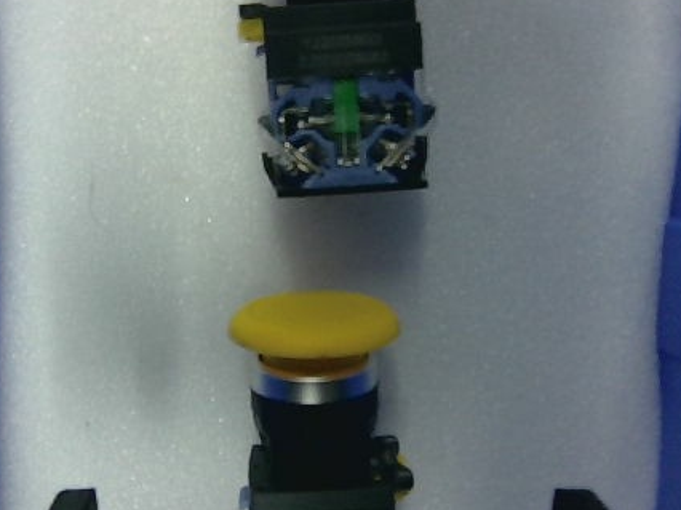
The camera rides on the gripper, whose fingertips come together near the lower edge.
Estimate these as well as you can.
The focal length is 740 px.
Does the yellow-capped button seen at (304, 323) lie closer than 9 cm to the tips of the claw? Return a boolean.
True
